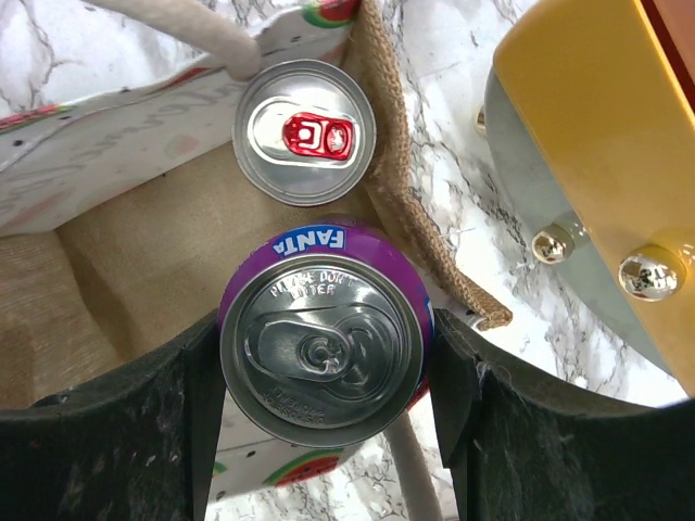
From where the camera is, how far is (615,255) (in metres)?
0.198

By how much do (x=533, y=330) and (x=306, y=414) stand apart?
0.256m

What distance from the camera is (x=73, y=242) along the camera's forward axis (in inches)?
10.70

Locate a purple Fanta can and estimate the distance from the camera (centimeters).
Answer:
[323, 350], 11.2 centimeters

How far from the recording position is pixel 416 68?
0.284 m

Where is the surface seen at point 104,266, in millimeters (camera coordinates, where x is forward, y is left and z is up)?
(276, 159, -3)

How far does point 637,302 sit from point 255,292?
190mm

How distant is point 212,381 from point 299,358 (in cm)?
2.5

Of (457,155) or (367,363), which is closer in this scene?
(367,363)

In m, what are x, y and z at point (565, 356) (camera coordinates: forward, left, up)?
(0.329, -0.167, -0.073)

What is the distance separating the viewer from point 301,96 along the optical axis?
5.85 inches

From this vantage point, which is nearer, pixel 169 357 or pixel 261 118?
pixel 169 357

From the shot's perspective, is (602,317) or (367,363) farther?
(602,317)

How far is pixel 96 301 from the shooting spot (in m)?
0.277

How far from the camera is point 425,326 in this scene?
11.7 cm

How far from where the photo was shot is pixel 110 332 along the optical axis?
28.1cm

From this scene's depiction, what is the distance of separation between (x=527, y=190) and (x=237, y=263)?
7.41 inches

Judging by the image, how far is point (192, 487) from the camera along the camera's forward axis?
10.1cm
